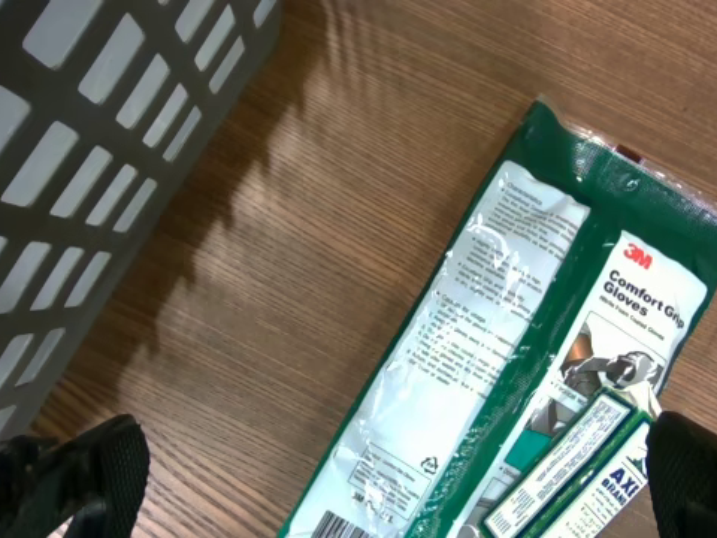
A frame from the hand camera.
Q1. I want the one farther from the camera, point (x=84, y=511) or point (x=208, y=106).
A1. point (x=208, y=106)

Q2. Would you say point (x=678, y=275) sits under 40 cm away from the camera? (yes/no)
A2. yes

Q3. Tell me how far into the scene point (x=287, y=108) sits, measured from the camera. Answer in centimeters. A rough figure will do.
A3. about 27 cm

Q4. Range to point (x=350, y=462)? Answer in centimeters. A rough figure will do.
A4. about 23 cm

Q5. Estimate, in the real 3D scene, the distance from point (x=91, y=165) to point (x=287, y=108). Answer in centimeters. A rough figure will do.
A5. about 13 cm

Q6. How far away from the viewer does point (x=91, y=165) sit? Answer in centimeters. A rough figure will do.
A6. about 17 cm

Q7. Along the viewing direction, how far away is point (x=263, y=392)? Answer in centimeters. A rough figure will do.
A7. about 25 cm

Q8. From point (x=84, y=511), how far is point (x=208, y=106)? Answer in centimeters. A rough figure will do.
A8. about 18 cm

